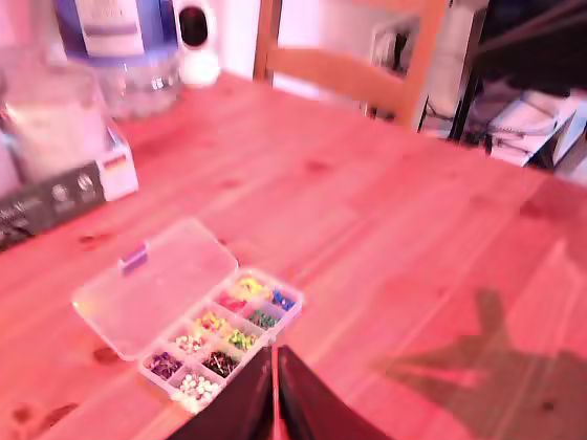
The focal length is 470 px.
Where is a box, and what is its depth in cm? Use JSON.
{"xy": [157, 298], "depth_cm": 40.0}
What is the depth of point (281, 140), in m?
0.608
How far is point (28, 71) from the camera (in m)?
0.478
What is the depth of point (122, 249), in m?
0.449
